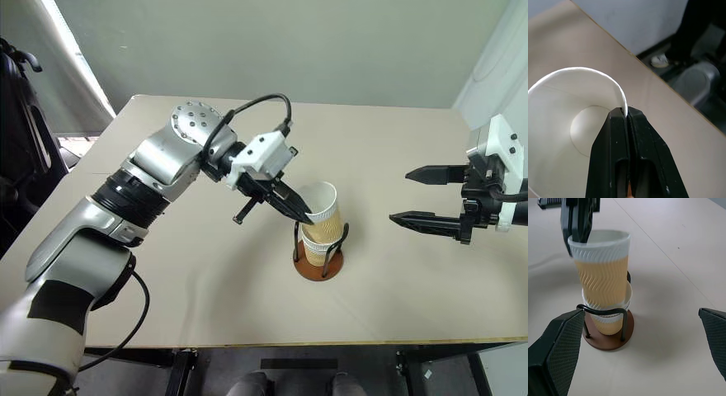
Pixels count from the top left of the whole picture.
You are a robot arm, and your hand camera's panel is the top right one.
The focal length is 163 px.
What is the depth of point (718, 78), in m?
0.39
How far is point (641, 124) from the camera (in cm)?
7.2
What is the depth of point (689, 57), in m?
1.00
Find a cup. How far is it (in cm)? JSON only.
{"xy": [556, 123], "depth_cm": 13.0}
